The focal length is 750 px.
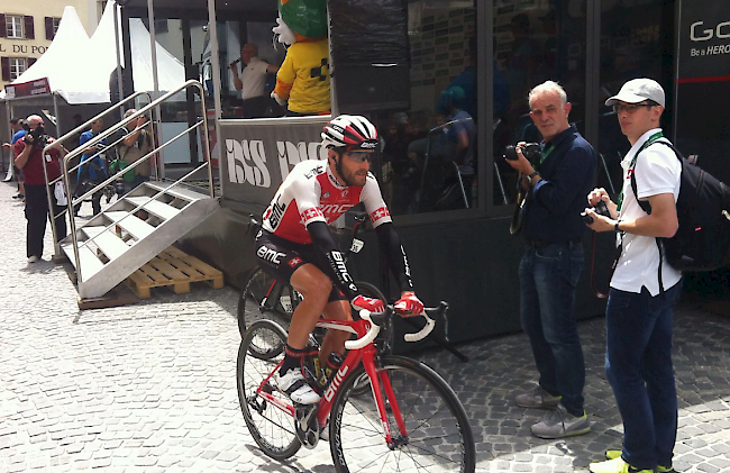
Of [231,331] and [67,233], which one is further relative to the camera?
[67,233]

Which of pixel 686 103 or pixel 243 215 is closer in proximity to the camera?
pixel 686 103

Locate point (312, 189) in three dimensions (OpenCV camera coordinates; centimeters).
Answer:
(-26, -23, 367)

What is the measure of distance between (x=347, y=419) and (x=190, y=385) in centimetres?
215

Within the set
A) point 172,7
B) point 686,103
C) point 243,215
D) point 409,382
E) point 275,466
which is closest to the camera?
point 409,382

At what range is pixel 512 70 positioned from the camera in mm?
5883

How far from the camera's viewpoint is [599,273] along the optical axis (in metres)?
6.37

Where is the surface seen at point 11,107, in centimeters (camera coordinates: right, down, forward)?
(-1175, -430, 2480)

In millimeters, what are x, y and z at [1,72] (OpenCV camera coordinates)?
(-22869, -10321, 46906)

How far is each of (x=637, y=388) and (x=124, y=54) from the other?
11.3m

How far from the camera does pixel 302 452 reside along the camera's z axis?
413 cm

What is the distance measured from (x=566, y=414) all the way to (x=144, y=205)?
6206 millimetres

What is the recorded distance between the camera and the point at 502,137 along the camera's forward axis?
5.92 metres

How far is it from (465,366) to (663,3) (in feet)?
12.0

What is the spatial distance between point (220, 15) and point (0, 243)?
515 centimetres

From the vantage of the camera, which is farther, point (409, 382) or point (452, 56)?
point (452, 56)

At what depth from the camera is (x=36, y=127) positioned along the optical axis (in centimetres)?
995

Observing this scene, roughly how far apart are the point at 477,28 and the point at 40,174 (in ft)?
22.5

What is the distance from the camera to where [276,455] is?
13.1 ft

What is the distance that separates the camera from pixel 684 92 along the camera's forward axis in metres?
6.45

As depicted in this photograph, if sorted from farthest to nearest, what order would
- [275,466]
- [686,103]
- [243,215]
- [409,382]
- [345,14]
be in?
1. [243,215]
2. [686,103]
3. [345,14]
4. [275,466]
5. [409,382]

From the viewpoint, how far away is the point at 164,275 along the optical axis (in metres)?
8.32

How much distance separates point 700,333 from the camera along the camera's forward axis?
6.05 m
